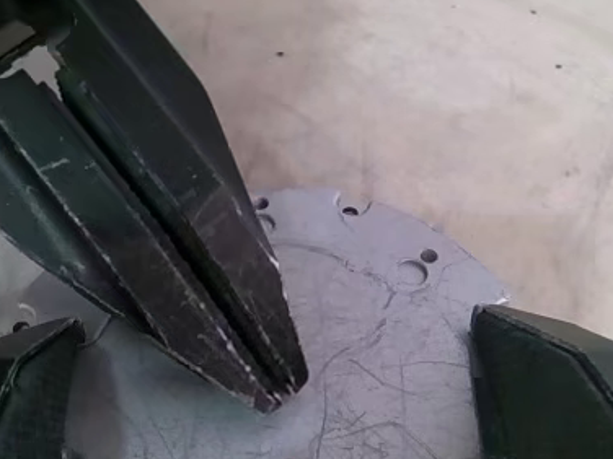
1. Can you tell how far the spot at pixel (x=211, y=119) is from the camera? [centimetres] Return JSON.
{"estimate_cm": 9.2}
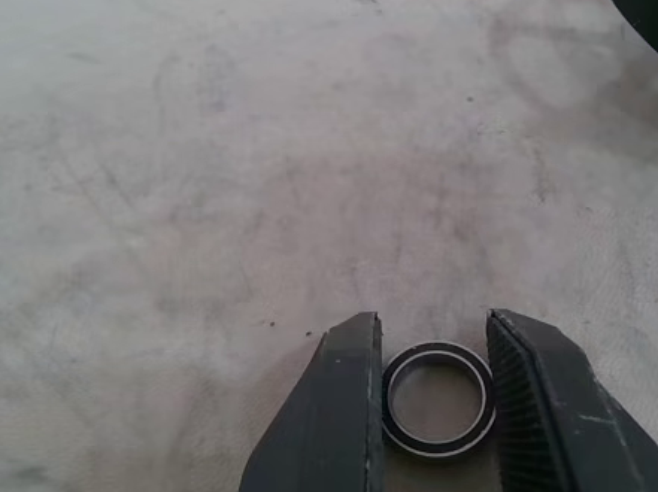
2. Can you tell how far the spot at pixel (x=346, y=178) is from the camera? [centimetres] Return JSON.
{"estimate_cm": 13.5}
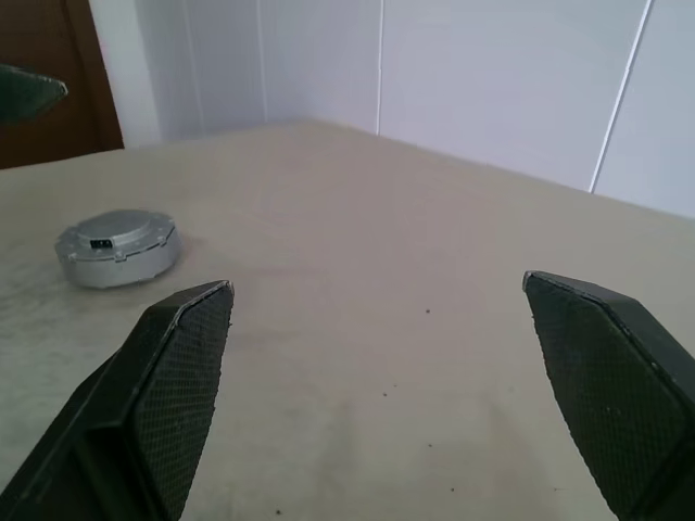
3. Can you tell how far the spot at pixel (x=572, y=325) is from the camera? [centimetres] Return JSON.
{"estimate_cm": 8.2}
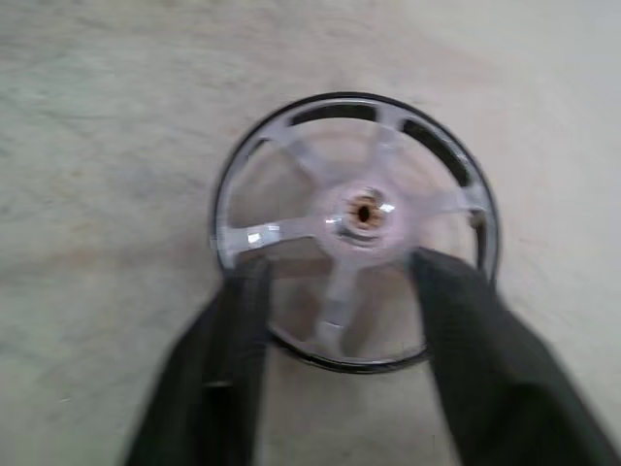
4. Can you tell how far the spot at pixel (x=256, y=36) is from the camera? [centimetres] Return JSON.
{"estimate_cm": 15.3}
